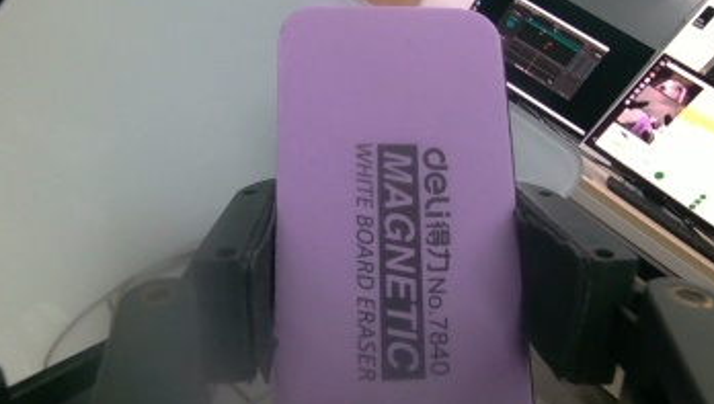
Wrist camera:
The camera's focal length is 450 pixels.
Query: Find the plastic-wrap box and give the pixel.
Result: I'd need a view that shows the plastic-wrap box, and this one doesn't.
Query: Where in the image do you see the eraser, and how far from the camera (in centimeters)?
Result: (401, 238), 8.6 cm
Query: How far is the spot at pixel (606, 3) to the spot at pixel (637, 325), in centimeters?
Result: Approximately 440.1 cm.
